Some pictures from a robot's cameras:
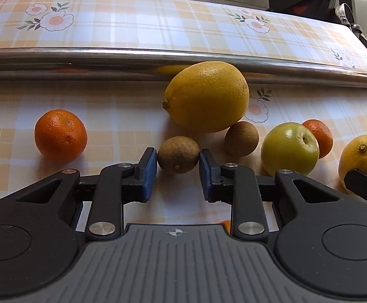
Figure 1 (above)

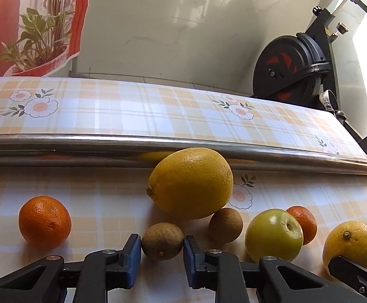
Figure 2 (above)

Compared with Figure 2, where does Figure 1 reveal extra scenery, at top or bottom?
bottom

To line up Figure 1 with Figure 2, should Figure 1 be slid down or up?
down

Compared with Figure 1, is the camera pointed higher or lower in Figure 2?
higher

